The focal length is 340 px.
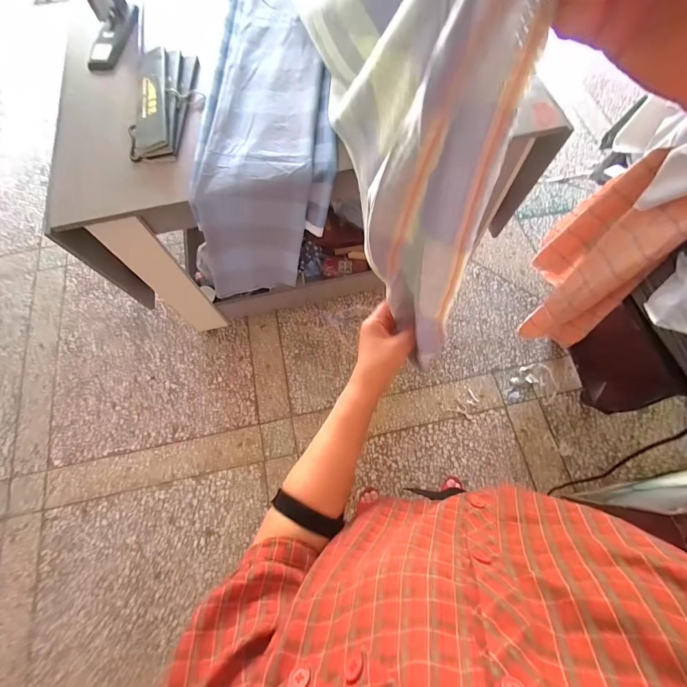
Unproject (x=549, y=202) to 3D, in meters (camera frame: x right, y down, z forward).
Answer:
(1.069, -0.730, 1.788)

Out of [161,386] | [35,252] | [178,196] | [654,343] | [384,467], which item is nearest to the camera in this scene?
[178,196]

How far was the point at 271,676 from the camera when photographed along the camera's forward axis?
203 millimetres

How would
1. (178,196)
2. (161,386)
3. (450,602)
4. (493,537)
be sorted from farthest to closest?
(161,386), (178,196), (493,537), (450,602)

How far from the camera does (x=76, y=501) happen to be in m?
1.333

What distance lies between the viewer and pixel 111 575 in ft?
4.086

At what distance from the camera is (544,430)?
1.374 meters

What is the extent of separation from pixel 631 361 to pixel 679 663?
1.199 m

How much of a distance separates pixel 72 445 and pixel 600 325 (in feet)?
6.696

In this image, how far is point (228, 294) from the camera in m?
1.079

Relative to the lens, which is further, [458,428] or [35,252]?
[35,252]

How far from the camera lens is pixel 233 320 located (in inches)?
61.20

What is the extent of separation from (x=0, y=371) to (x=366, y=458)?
5.422 feet

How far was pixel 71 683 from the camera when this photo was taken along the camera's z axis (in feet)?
3.796

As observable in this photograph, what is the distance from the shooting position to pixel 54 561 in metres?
1.269

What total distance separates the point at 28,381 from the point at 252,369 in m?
0.951

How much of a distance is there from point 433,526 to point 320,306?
1331 mm

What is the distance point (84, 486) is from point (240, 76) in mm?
1540

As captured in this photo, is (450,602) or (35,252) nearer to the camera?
(450,602)

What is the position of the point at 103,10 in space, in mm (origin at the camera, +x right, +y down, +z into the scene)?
(-688, -956, 989)

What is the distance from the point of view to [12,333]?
67.61 inches

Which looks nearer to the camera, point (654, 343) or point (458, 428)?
point (654, 343)

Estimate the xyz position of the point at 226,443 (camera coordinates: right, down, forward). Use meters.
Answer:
(-0.471, 0.405, 1.392)
